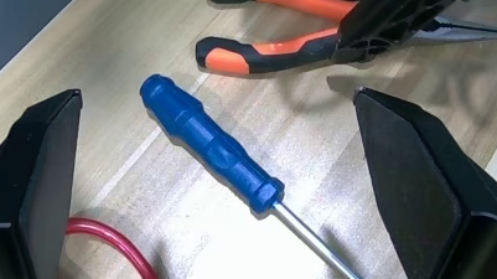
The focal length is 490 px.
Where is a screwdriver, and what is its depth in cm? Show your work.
Pixel: (179, 110)
Opposite edges: (145, 80), (341, 274)
Apparent size = sqrt((341 - 145)^2 + (274 - 80)^2) = 276 px
True size: about 12.9 cm
Distance = focal length * true size / apparent size = 490 * 12.9 / 276 = 22.9 cm
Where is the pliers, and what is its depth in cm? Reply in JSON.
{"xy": [223, 55], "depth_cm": 25.9}
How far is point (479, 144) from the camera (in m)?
0.229
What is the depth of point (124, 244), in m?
0.222
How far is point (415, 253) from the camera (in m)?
0.095
